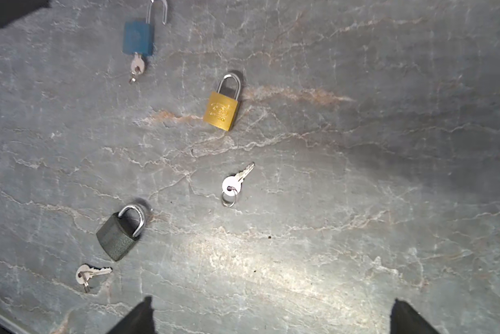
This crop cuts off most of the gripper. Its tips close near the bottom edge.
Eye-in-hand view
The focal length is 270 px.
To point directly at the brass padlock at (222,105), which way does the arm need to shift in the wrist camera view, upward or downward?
Up
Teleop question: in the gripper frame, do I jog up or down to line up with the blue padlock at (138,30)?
Up
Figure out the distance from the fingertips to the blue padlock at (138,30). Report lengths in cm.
24 cm
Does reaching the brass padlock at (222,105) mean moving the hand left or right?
Left
